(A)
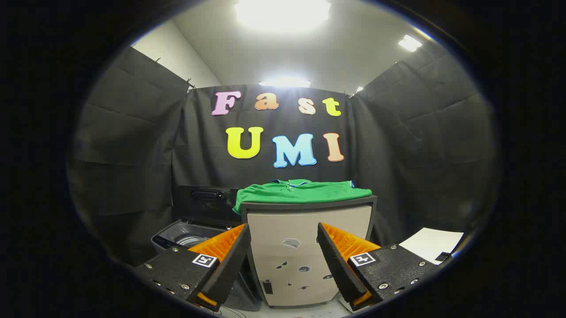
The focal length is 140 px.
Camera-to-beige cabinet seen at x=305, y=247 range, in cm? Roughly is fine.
Maybe 37 cm.
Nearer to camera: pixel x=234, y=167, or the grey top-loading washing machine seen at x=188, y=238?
It looks like the grey top-loading washing machine seen at x=188, y=238 is nearer.
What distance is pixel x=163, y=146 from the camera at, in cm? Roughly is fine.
Pixel x=163, y=146 sits about 85 cm away.
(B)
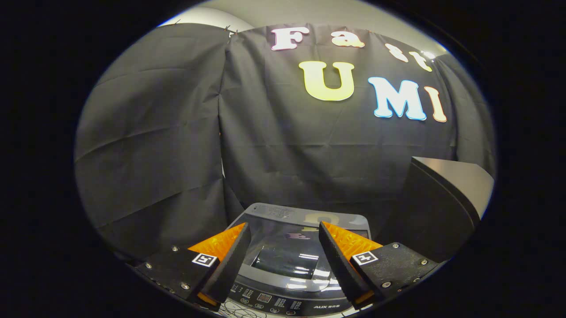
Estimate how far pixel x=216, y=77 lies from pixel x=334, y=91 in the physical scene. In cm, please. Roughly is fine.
~70 cm
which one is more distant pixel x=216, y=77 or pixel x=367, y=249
Pixel x=216, y=77 is deeper.
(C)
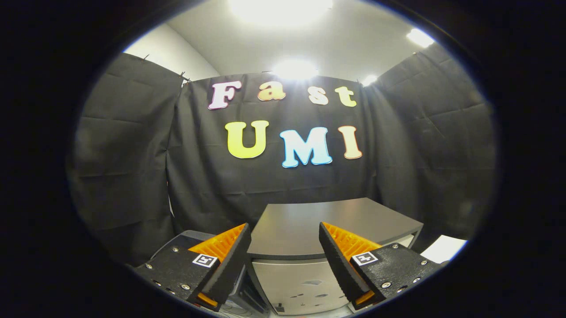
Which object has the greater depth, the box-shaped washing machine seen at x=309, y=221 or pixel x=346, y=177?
Pixel x=346, y=177 is farther.
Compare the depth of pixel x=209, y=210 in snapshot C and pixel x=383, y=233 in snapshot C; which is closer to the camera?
Pixel x=383, y=233 in snapshot C is closest.
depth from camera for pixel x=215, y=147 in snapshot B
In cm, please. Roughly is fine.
Pixel x=215, y=147 in snapshot B sits about 73 cm away.
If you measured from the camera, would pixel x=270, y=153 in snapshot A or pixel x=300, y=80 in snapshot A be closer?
Pixel x=270, y=153 in snapshot A is closer.
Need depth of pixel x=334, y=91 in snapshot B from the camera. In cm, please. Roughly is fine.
Roughly 68 cm from the viewpoint.
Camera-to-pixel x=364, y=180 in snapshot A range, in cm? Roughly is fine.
Maybe 108 cm.
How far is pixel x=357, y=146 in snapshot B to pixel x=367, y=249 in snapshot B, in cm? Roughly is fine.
Around 74 cm, point to point.
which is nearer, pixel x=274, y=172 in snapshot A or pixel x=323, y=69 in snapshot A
Going with pixel x=274, y=172 in snapshot A.
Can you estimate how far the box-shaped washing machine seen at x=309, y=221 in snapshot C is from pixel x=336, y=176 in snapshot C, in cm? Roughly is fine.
About 72 cm.
